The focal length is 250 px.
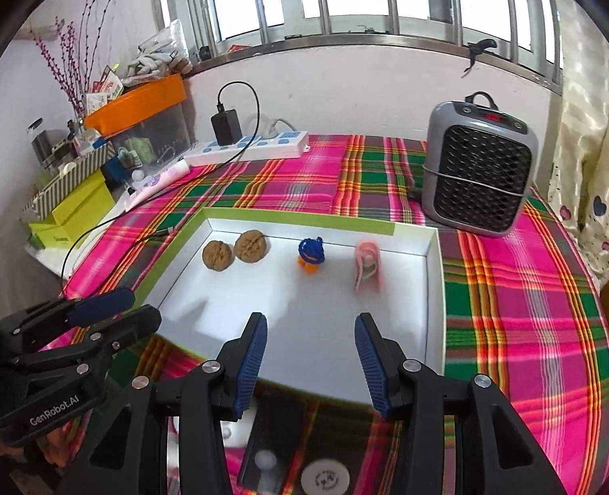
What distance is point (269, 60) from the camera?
0.425 metres

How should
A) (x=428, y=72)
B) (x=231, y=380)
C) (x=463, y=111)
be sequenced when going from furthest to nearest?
(x=428, y=72) → (x=463, y=111) → (x=231, y=380)

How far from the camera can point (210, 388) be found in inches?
2.60

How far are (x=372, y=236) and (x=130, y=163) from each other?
1.959 ft

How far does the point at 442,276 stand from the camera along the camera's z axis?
0.151 m

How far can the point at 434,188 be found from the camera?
21.2cm

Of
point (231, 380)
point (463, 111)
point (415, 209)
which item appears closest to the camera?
point (231, 380)

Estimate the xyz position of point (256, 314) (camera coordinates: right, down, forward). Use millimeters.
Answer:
(-23, 32, 112)

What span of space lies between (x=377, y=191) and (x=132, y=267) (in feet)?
1.080

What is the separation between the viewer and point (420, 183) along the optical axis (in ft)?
0.999

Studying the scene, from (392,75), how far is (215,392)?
1.813 ft

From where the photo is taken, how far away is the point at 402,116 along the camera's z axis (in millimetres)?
444

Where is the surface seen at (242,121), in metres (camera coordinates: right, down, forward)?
(-0.154, -0.316, 0.545)

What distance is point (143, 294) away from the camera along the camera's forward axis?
18.6cm

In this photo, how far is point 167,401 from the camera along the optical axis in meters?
0.060

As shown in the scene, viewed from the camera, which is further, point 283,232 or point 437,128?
point 283,232

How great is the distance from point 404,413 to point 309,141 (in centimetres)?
47.1

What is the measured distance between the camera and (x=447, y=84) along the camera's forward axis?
14.15 inches

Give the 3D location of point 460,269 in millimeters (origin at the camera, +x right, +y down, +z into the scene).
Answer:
(146, 19, 197)

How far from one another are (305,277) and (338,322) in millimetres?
52

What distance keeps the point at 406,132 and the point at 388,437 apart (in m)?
0.539

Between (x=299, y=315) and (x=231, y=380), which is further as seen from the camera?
(x=299, y=315)

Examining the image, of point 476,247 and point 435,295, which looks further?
point 476,247
